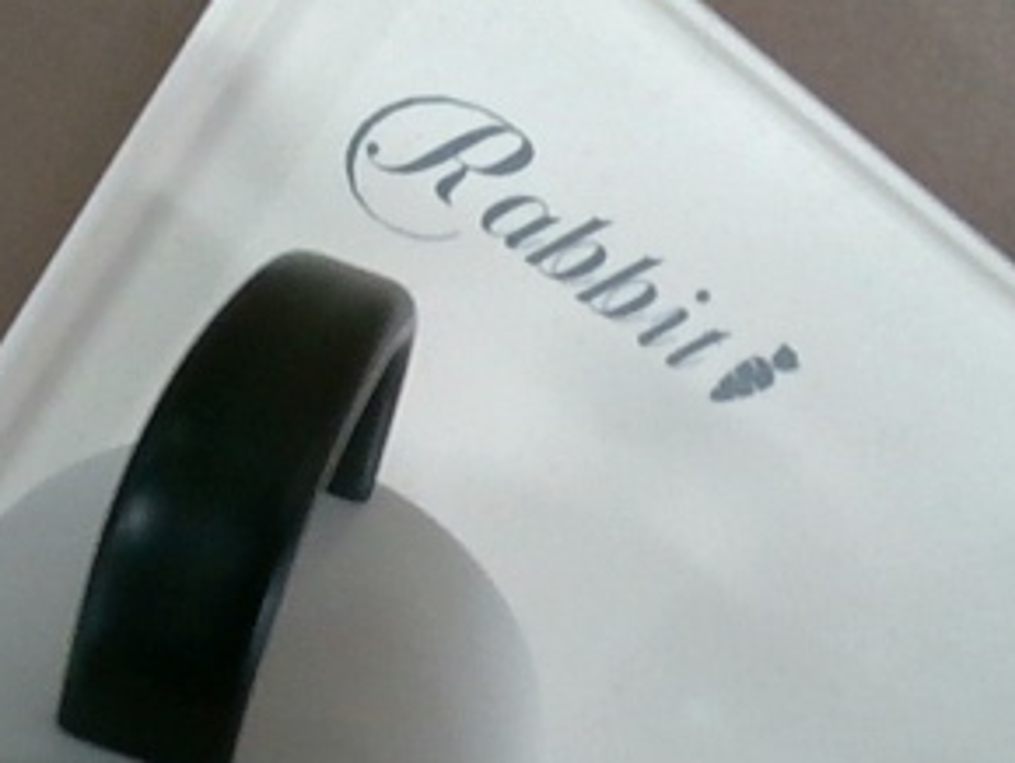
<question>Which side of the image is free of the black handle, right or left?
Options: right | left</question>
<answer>right</answer>
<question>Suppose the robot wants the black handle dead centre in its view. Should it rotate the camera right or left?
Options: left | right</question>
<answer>left</answer>
